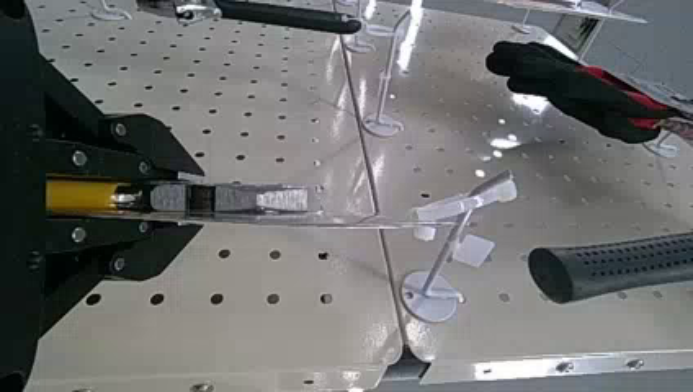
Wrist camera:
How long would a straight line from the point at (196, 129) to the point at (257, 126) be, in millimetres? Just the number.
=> 47
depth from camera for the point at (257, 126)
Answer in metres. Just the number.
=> 0.294
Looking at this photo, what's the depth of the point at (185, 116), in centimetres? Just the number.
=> 28.6
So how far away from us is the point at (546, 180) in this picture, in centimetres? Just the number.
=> 31.2
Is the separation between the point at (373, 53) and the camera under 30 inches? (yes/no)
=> Yes.
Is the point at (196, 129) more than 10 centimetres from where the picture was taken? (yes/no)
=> Yes.
